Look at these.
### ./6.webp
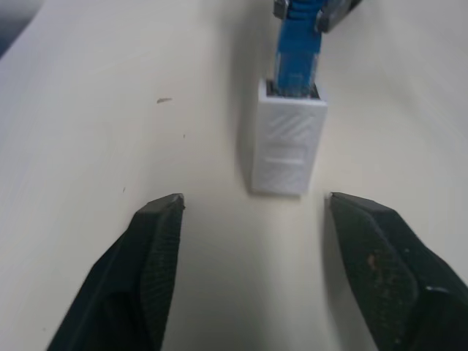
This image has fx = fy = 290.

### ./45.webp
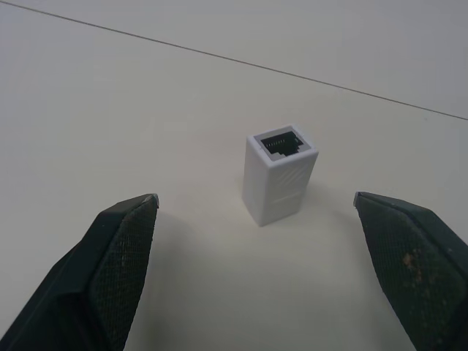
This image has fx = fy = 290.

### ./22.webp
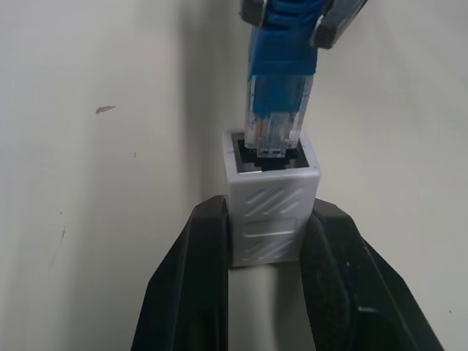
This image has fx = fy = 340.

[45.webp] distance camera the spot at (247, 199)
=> roughly 12.2 centimetres
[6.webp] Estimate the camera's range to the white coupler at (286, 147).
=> roughly 9.1 centimetres
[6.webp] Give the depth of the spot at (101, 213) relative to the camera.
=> roughly 10.1 centimetres
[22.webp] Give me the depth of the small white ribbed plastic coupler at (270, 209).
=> roughly 8.0 centimetres
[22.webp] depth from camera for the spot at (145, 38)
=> roughly 13.8 centimetres
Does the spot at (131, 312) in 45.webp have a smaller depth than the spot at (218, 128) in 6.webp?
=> yep
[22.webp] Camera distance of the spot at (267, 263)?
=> roughly 9.6 centimetres
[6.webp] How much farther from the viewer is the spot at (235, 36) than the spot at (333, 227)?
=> roughly 5.7 centimetres
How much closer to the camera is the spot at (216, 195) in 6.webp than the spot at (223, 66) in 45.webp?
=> 10.0 centimetres
